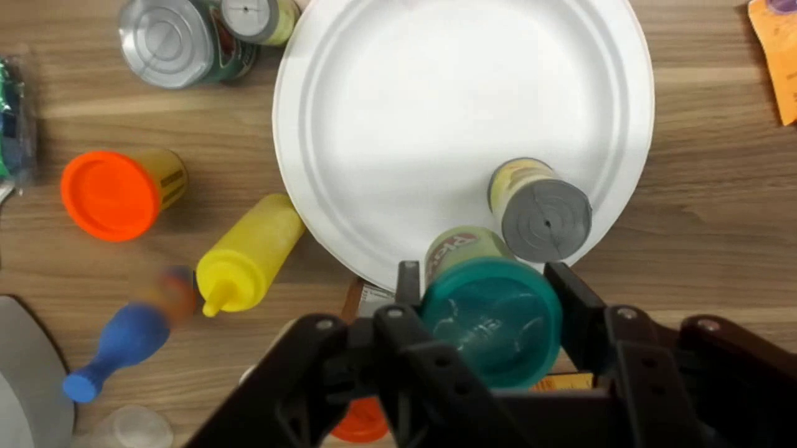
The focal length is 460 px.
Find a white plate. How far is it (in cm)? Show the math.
Location: (436, 88)
Edge pixels: (276, 145), (649, 145)
Size in the image = 649 − 276 = 373 px
Actual size ≈ 21.8 cm
Depth = focal length × actual size / size in the image = 460 × 21.8 / 373 = 26.9 cm
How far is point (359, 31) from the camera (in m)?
0.26
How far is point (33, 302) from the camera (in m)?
0.34
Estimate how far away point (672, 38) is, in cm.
26.0
